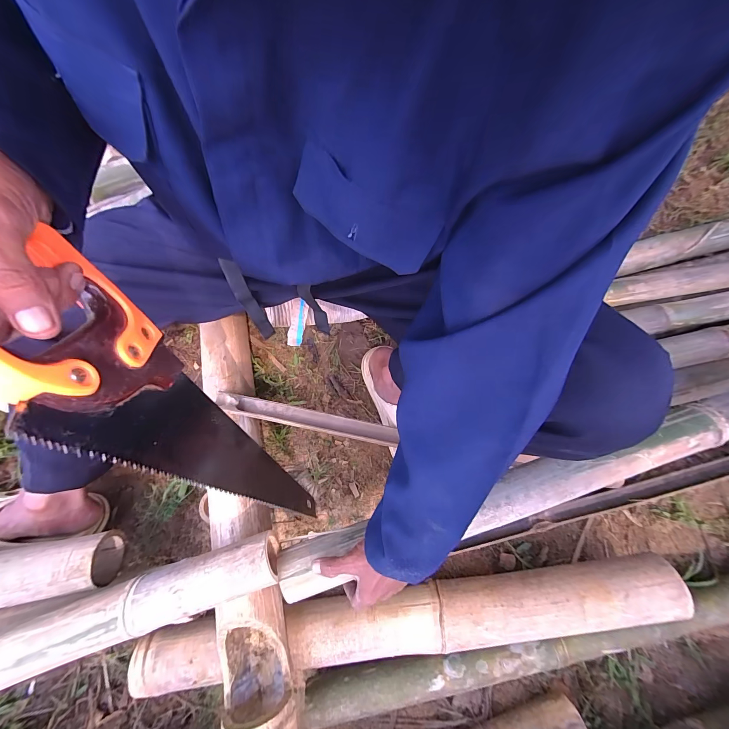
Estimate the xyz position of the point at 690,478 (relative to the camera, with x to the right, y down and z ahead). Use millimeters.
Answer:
(591, 207, 559)

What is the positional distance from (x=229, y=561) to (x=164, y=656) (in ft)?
0.887

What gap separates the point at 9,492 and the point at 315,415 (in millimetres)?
603

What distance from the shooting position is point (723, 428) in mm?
435

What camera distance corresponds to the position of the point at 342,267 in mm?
328

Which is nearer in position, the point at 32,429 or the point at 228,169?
the point at 32,429

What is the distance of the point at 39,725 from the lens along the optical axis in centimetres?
51.9

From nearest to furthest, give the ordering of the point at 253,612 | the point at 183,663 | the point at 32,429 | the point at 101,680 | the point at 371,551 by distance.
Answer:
the point at 32,429, the point at 371,551, the point at 253,612, the point at 183,663, the point at 101,680

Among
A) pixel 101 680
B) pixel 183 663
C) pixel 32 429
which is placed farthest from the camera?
pixel 101 680

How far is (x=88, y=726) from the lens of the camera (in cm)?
52.0

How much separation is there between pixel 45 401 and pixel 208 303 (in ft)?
1.040

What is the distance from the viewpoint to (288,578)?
1.296 feet

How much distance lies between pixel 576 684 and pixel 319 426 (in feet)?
1.924

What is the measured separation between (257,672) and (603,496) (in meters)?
0.635

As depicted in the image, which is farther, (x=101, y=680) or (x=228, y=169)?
(x=101, y=680)

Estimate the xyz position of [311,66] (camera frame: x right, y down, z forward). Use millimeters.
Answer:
(-30, -165, 170)

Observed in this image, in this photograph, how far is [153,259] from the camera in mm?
400

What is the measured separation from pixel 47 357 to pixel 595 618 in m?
0.669

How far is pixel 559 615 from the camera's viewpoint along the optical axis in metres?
0.434

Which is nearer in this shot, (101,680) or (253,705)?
(253,705)

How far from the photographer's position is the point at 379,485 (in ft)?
1.952

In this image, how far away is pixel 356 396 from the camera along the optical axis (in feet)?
2.156

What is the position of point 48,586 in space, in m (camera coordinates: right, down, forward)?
(-0.426, 0.300, 0.415)
